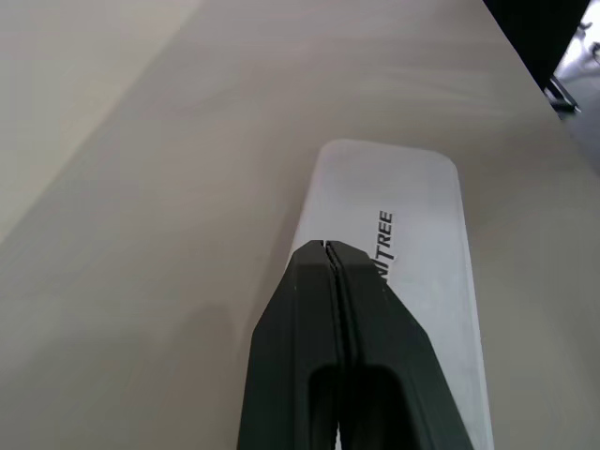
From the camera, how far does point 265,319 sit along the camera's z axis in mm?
67

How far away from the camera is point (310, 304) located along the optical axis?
66mm

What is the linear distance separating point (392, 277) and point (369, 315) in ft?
0.194

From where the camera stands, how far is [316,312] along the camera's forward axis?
65 millimetres

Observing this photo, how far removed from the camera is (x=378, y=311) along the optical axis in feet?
0.215

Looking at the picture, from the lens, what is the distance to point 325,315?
6.5cm

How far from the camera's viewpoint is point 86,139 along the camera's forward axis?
0.277 meters

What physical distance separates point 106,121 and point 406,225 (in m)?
0.261

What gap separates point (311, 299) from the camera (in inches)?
2.65

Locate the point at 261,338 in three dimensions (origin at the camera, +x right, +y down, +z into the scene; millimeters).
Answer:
(-7, 19, 64)

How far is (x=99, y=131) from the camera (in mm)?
283

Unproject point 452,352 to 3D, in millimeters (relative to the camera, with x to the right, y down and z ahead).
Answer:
(44, 37, 107)

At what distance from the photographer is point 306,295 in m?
0.068

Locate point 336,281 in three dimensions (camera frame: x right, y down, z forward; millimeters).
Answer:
(7, 11, 72)

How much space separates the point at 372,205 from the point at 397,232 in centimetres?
1.6
